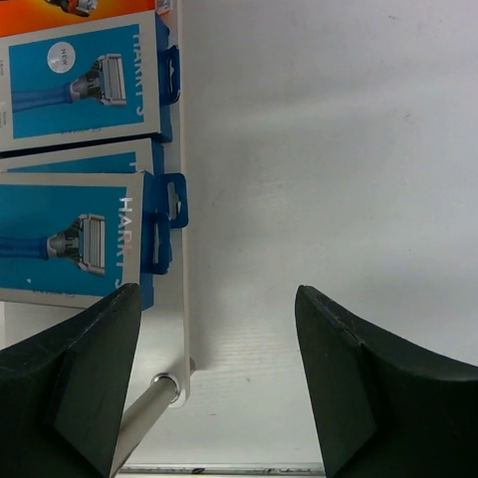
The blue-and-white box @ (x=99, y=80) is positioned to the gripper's left.
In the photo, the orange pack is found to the left of the gripper.
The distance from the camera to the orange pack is 38.2 cm.
